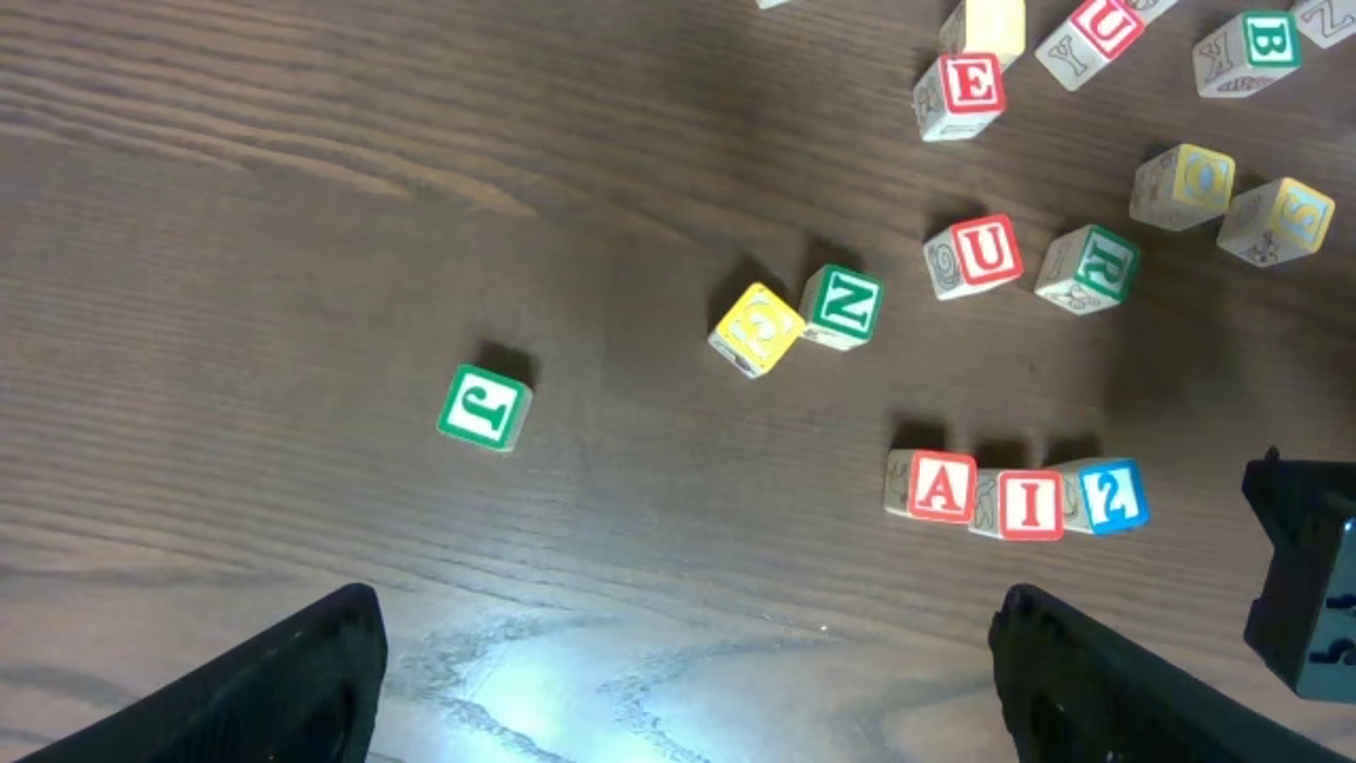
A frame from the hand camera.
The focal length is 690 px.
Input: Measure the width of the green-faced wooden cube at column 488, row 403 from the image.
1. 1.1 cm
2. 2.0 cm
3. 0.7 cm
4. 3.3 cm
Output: 4
